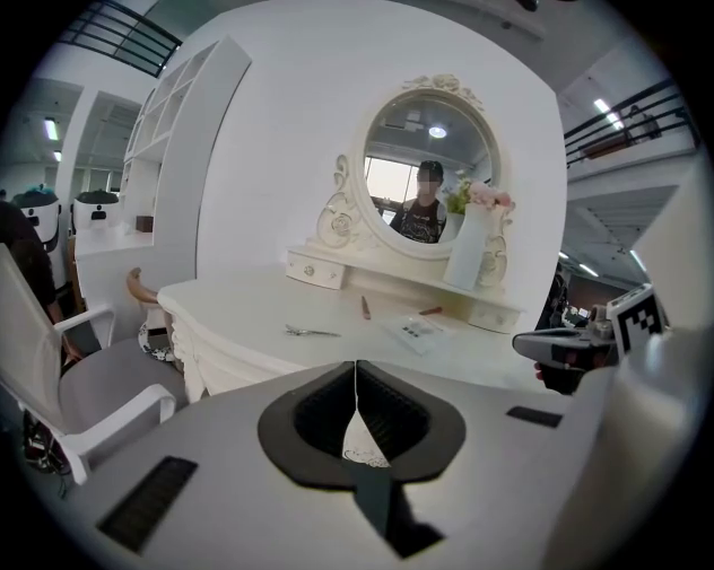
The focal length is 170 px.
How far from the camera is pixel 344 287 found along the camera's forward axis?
1.636ft

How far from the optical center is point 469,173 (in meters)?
0.450

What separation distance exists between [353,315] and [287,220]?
0.449 metres

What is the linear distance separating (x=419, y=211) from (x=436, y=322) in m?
0.351

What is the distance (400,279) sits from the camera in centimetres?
53.7

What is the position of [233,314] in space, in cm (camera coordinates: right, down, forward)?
(-19.7, 4.7, 23.5)

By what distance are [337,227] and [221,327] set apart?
1.395 ft

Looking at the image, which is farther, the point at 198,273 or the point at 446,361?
the point at 198,273

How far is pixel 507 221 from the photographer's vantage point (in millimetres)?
441

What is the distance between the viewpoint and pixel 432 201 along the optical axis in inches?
19.66

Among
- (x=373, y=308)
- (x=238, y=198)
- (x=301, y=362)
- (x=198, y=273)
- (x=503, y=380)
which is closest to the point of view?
(x=301, y=362)

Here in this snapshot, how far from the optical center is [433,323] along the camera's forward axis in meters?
0.384

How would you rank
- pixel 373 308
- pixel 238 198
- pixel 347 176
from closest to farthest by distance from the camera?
pixel 373 308 < pixel 347 176 < pixel 238 198

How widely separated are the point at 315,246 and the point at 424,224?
0.367 metres

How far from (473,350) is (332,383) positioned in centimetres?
34.4

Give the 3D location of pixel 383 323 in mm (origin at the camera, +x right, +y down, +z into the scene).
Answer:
(53, 77, 335)

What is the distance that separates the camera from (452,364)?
0.244m

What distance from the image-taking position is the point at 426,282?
16.78 inches

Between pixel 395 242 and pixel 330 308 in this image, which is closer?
pixel 330 308

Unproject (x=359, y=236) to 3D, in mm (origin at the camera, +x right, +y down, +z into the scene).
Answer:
(9, -156, 533)

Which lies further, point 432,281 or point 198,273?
point 198,273

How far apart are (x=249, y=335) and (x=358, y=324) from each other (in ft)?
0.603

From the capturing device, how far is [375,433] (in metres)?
0.079
